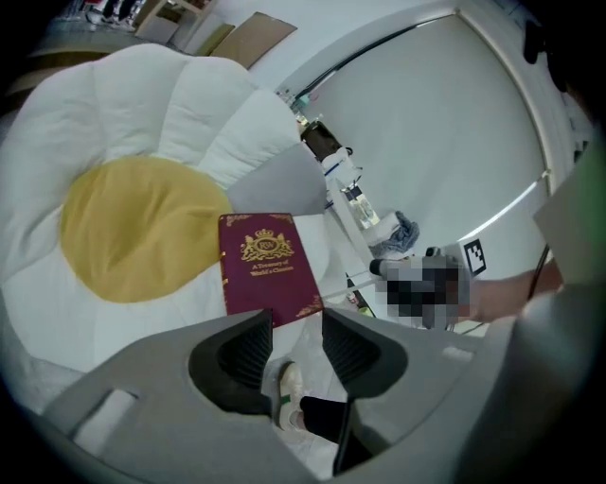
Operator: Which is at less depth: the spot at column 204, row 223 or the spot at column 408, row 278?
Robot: the spot at column 408, row 278
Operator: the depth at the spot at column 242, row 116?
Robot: 33.9 cm
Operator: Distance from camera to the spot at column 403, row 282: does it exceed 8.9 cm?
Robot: yes
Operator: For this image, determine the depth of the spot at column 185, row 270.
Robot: 20.9 cm
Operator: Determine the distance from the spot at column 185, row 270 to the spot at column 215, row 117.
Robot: 42.9 cm
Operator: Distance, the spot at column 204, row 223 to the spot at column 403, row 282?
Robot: 39.1 cm
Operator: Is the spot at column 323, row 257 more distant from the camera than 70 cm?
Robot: no
